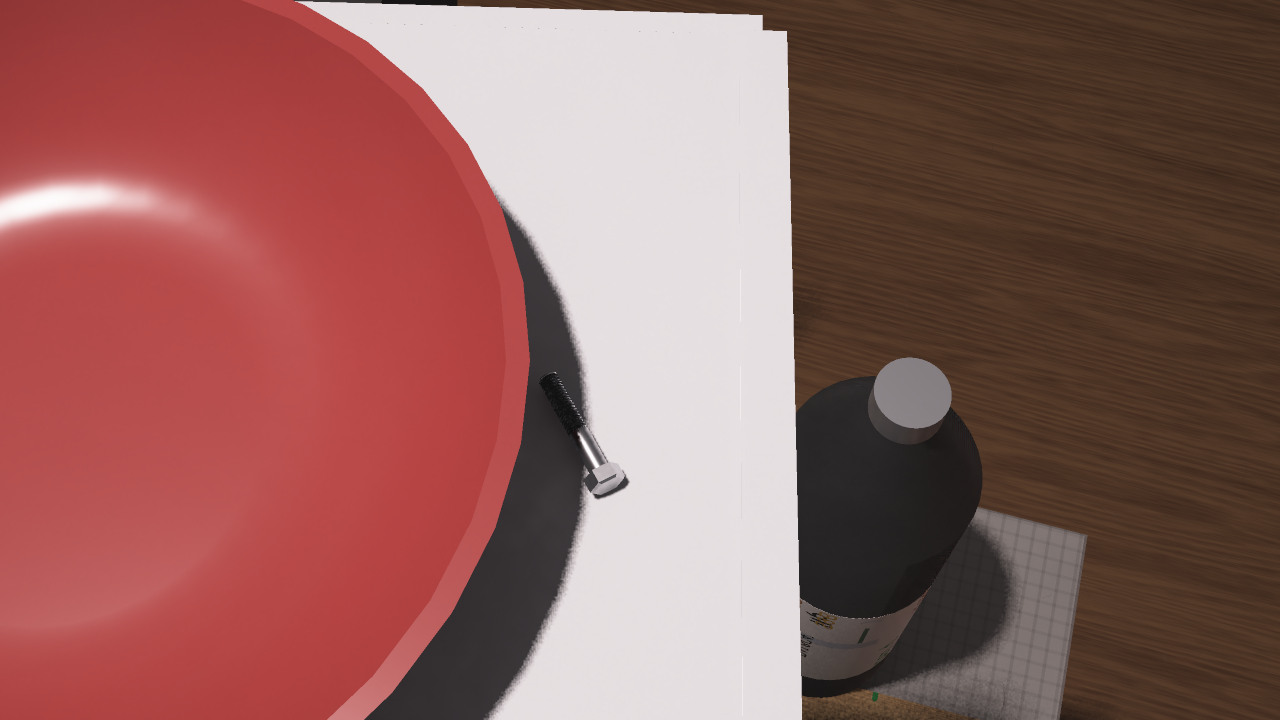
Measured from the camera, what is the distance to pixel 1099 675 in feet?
5.823

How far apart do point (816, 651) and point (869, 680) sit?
102 millimetres

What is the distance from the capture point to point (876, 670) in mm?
845

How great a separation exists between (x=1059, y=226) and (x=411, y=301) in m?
1.927

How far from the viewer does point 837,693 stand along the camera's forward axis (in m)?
0.844

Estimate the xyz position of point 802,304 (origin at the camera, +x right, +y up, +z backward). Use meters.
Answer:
(0.210, 0.072, -1.981)

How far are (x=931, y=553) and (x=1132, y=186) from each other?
5.114 ft

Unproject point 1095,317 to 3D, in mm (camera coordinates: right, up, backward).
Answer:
(589, 55, -1979)

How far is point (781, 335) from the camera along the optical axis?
22.4 cm

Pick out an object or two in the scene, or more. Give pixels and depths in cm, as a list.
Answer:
- bottle (875,514): 62.4 cm

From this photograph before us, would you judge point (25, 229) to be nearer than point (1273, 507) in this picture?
Yes

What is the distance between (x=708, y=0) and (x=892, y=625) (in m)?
1.592

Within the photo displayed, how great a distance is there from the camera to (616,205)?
23.3 centimetres

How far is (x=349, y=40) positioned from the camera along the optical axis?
0.702 feet

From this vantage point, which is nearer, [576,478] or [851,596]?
[576,478]

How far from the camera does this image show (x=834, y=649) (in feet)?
2.491

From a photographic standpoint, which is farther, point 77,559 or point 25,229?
point 25,229

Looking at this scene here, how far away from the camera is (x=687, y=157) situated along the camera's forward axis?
0.237 metres
